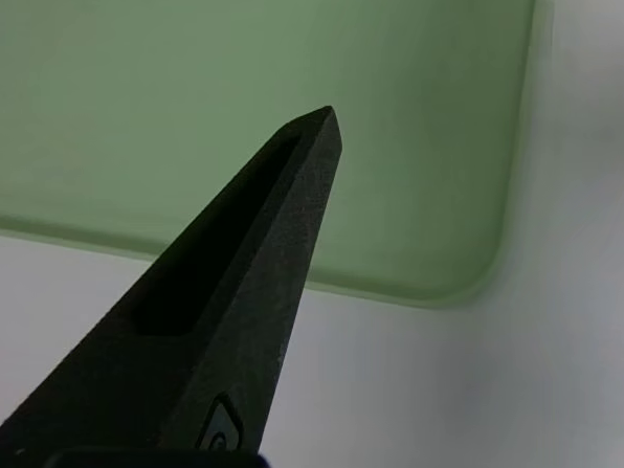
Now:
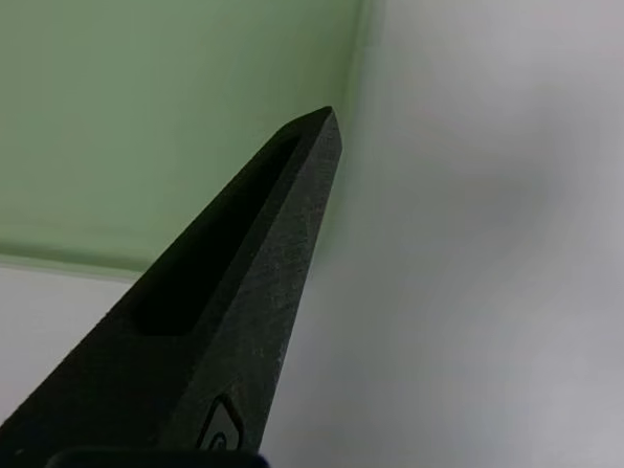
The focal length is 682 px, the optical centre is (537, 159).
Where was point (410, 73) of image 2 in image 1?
[581, 86]
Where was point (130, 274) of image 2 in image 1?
[326, 282]
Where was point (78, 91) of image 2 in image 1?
[272, 108]
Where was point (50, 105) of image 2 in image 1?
[250, 121]
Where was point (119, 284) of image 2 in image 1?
[317, 290]
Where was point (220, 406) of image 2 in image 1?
on the gripper
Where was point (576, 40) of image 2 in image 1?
out of view
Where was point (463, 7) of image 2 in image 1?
out of view
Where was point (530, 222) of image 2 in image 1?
out of view
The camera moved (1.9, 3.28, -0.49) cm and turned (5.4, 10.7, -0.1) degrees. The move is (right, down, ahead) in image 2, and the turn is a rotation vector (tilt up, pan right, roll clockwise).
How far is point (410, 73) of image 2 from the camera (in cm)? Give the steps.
Match in image 1: (581, 86)
Lens distortion: small
Corrected for the turn = (581, 86) rotated by (-5.4, -10.7, 0.1) degrees = (453, 150)
Disparity in y = 150 − 73 = 77 px
Pixels from centre = 150 − 159 = -9 px
Depth = (focal length × move down − pixels from centre × move ahead) ÷ disparity = (682 × 3.28 − (-9) × (-0.49)) ÷ 77 = (2236.96 − 4.41) ÷ 77 = 2232.55 ÷ 77 = 29.0 cm
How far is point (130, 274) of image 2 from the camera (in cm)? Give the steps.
Match in image 1: (326, 282)
Lens distortion: small
Corrected for the turn = (326, 282) rotated by (-5.4, -10.7, 0.1) degrees = (169, 362)
Disparity in y = 362 − 274 = 88 px
Pixels from centre = 362 − 159 = 203 px
Depth = (focal length × move down − pixels from centre × move ahead) ÷ disparity = (682 × 3.28 − 203 × (-0.49)) ÷ 88 = (2236.96 − (-99.47)) ÷ 88 = 2336.43 ÷ 88 = 26.6 cm
